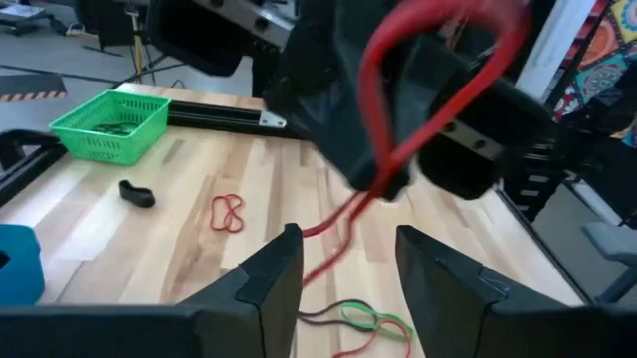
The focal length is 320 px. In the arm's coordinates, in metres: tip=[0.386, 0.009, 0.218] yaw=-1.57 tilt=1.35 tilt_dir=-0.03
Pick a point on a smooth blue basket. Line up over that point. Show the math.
Smooth blue basket: pixel (21, 269)
Going straight down, the gripper lands at: (351, 238)
Error right in the picture ≈ -0.242 m
Error up in the picture ≈ 0.104 m (as if seen from straight overhead; perspective puts the point's pixel below the landing spot)
Picture right, in the arm's axes = (cos(yaw), sin(yaw)) = (cos(-1.57), sin(-1.57)) = (0.001, -1.000)
Picture up, in the arm's axes = (-sin(yaw), cos(yaw)) = (1.000, 0.001)
Move = error right * picture right + error up * picture up = -0.242 * (0.001, -1.000) + 0.104 * (1.000, 0.001) = (0.104, 0.242) m
Goal = tip + move = (0.386, 0.009) + (0.104, 0.242) = (0.490, 0.251) m
Length of the move = sqrt(0.104^2 + 0.242^2) = 0.263 m
Lined up before the move (within 0.02 m)? 0.263 >= 0.02, so no
